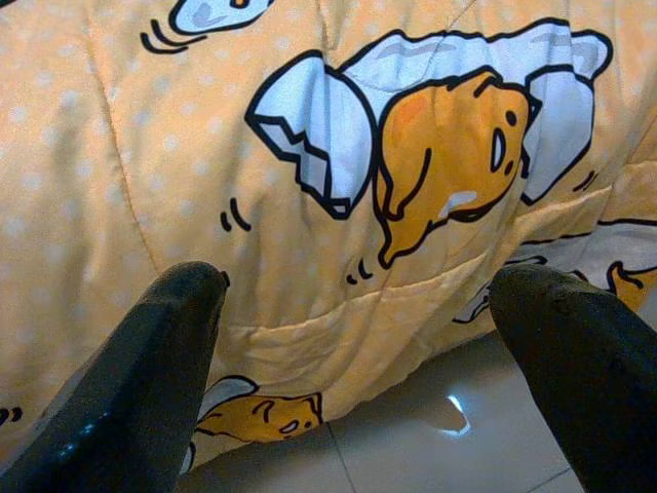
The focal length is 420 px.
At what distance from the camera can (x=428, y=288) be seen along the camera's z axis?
1.217ft

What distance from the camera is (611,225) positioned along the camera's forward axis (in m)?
0.438

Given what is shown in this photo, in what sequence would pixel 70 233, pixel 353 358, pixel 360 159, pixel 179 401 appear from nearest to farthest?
pixel 179 401
pixel 70 233
pixel 360 159
pixel 353 358

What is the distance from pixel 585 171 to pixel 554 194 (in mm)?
33

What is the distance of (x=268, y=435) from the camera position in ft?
1.502

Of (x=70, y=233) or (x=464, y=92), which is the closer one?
(x=70, y=233)

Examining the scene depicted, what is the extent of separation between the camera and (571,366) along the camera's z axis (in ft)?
0.249

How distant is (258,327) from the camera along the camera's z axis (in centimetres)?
33.4

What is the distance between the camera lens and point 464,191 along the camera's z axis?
1.110 feet

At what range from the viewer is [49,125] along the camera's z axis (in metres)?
0.253

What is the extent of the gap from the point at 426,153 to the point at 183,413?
0.922 ft

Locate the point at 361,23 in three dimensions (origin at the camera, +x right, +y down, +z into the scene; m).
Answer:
(0.027, -0.170, 0.320)

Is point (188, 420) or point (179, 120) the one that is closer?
point (188, 420)

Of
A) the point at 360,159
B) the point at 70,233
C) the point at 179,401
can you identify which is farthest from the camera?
the point at 360,159

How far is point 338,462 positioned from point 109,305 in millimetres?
542

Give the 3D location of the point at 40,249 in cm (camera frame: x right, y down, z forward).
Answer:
(-17.0, 0.3, 24.6)

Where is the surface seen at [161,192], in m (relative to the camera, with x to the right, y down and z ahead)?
(-0.104, -0.032, 0.262)

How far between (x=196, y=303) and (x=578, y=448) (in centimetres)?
7.7

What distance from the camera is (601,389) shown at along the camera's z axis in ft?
0.225

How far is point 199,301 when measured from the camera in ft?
0.279

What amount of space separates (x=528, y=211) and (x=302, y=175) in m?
0.230

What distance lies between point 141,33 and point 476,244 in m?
0.313

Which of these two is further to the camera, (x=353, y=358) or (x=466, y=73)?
(x=353, y=358)
